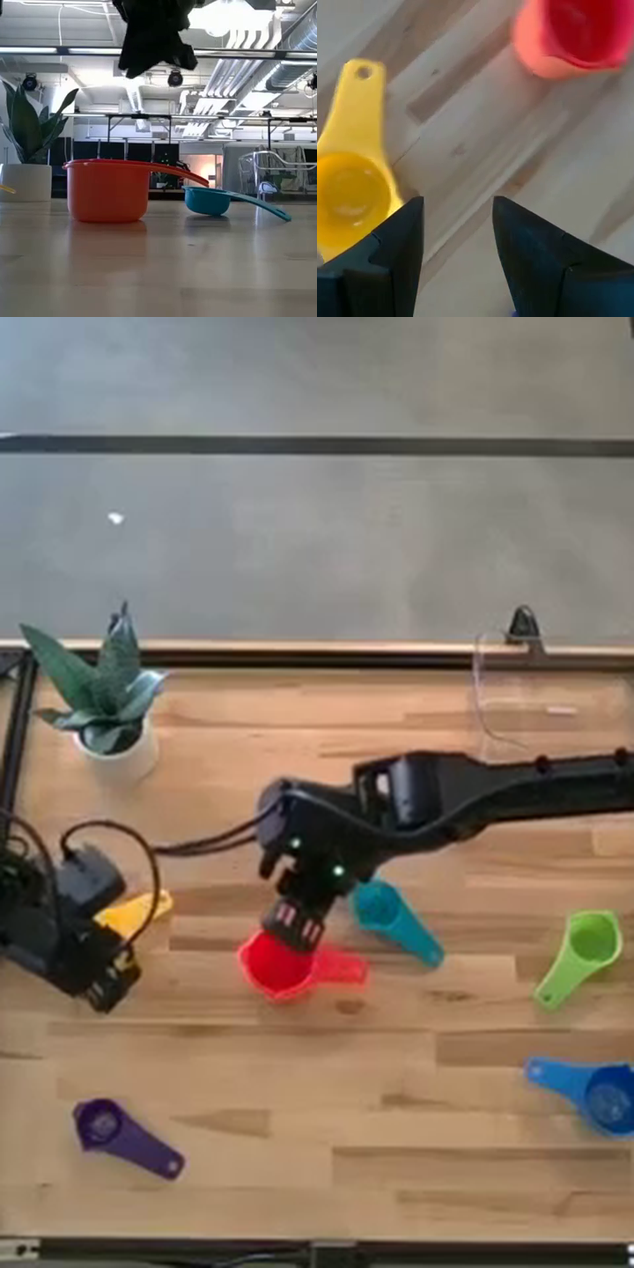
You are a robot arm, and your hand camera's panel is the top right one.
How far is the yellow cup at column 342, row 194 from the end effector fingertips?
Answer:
Looks like 5.6 inches.
